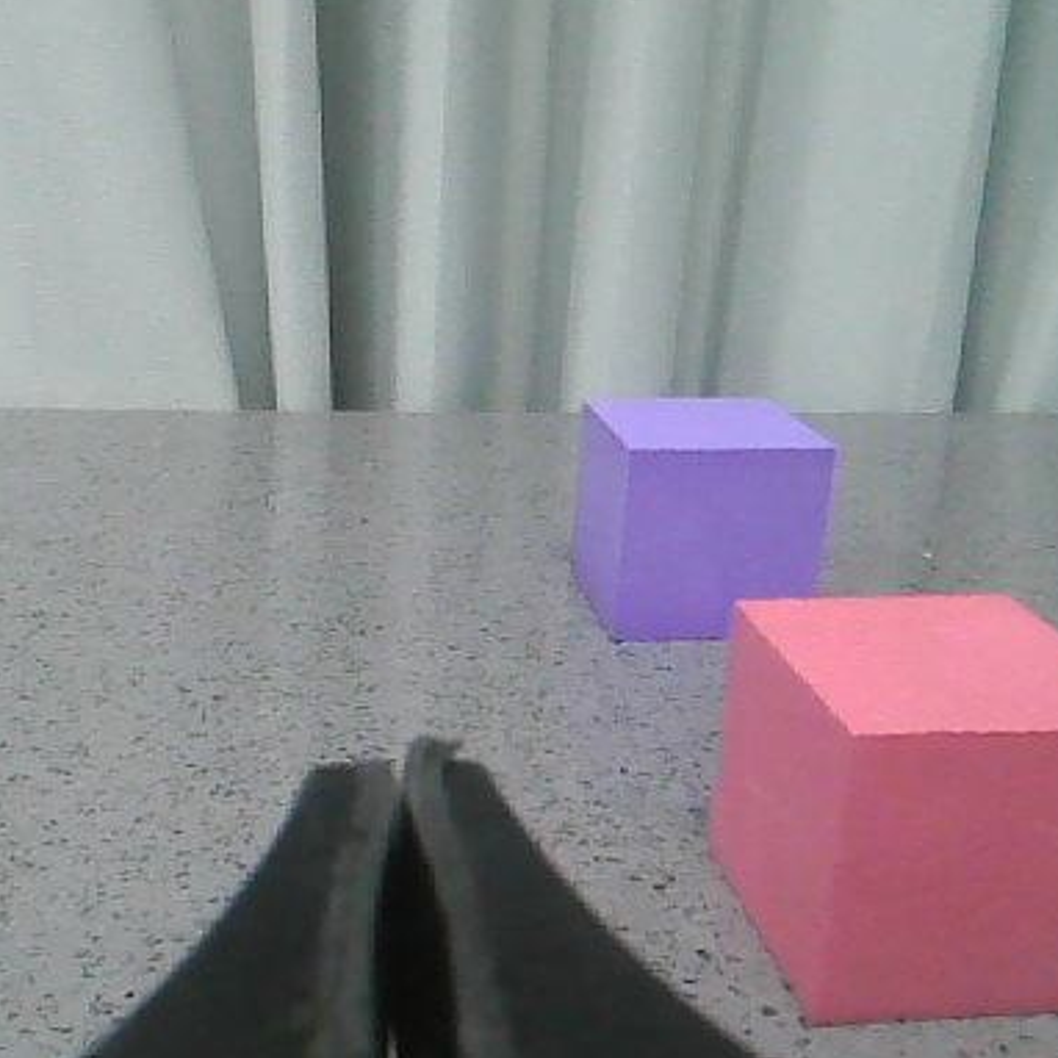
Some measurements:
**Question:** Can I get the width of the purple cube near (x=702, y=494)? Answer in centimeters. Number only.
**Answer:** 7.8

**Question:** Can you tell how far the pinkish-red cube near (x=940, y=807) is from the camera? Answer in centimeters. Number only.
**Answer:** 23.3

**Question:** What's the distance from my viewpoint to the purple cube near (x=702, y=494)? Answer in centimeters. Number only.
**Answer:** 38.9

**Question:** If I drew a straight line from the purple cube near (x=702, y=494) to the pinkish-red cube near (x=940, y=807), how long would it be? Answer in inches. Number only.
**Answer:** 6.6

